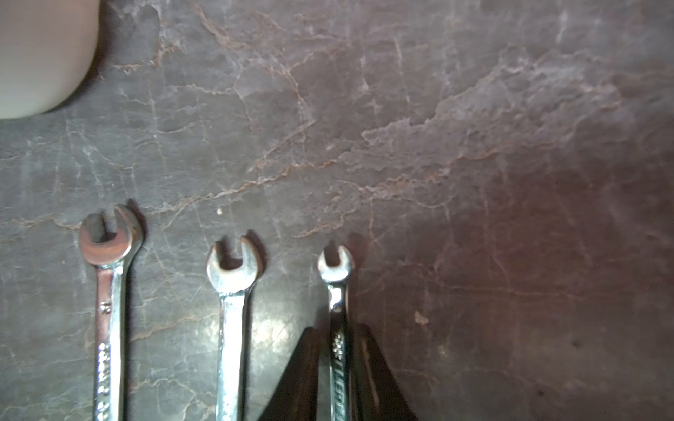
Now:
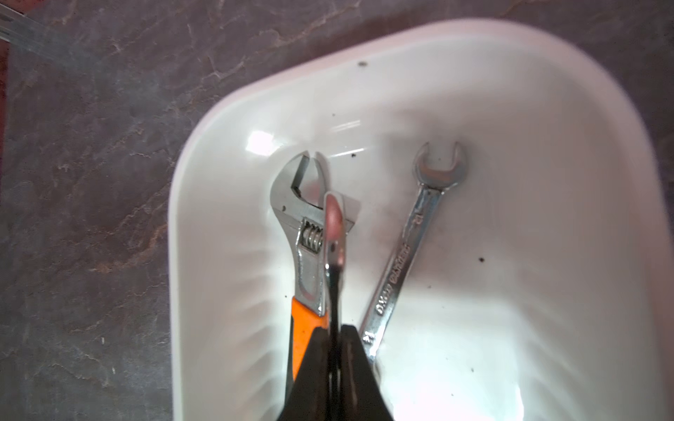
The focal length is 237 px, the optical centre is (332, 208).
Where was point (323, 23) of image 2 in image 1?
out of view
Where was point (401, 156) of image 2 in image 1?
out of view
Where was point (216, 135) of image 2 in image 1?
out of view
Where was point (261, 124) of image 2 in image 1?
out of view
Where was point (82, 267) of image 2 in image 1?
out of view
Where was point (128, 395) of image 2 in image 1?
out of view
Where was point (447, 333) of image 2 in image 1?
out of view
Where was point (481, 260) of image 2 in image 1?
out of view
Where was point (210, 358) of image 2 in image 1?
out of view
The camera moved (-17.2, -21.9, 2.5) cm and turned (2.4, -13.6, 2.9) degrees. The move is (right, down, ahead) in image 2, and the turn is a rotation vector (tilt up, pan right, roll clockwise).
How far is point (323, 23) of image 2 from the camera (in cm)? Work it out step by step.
Same point in image 1: out of view, so can't triangulate
Estimated depth ≈ 16.3 cm
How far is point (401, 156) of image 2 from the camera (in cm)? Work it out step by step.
Same point in image 1: out of view, so can't triangulate
Estimated depth ≈ 13.2 cm
